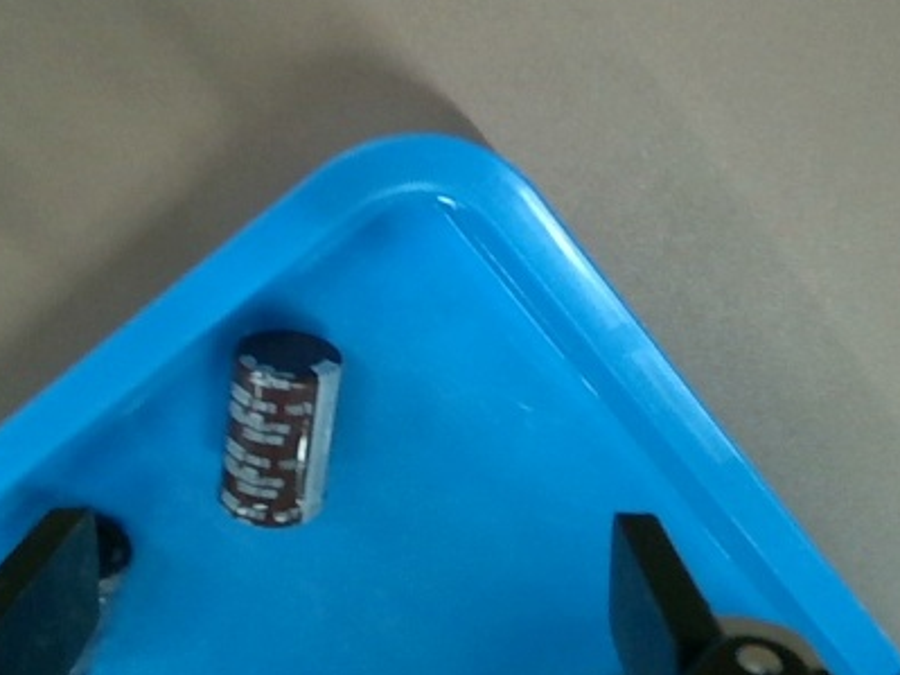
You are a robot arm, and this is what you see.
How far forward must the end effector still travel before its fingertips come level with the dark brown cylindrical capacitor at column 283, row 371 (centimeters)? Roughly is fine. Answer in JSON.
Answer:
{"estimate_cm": 6}
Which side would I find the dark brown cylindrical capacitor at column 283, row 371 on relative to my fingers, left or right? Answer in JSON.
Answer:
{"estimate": "left"}
